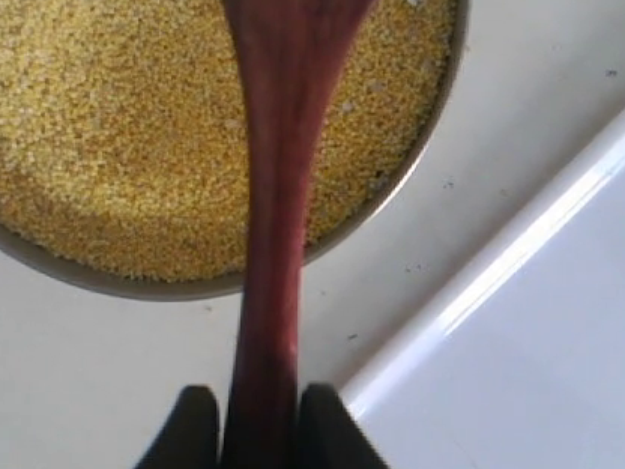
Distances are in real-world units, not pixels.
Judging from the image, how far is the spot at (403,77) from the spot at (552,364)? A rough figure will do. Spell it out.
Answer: fourteen centimetres
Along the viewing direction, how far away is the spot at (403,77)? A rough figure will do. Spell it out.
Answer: nineteen centimetres
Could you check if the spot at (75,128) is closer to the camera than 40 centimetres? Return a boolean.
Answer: true
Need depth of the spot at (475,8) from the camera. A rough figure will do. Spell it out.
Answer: twenty-five centimetres
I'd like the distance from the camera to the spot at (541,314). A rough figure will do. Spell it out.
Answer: twenty-eight centimetres
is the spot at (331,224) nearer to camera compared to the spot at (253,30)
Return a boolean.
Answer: false
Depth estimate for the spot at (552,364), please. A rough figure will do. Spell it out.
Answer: twenty-nine centimetres
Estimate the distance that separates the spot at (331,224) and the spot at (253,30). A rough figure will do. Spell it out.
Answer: ten centimetres
